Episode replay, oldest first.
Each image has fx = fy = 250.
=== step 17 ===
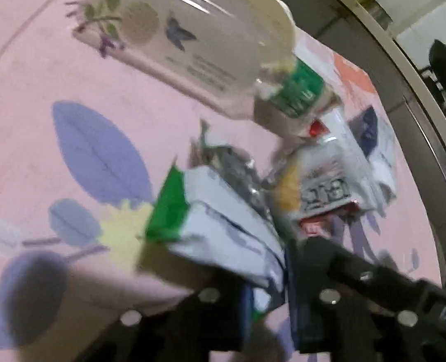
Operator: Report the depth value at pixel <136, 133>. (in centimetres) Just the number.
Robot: 12.8
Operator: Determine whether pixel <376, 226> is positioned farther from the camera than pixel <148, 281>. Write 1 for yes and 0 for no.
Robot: 1
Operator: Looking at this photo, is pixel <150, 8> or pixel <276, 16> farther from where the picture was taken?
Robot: pixel <276, 16>
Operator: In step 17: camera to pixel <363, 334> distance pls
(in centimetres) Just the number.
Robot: 5.4
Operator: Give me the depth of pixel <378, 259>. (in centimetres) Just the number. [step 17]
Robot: 20.0
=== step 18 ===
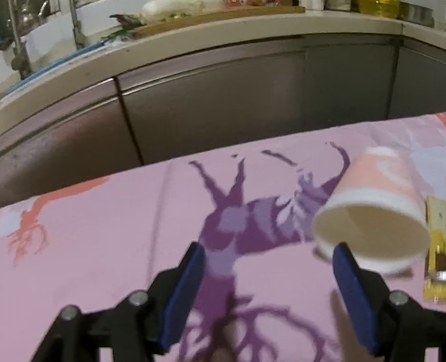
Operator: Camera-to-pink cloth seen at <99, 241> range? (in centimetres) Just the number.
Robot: 22.0
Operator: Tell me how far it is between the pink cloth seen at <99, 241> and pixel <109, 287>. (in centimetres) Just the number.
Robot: 5.5
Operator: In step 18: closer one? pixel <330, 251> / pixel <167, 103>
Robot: pixel <330, 251>
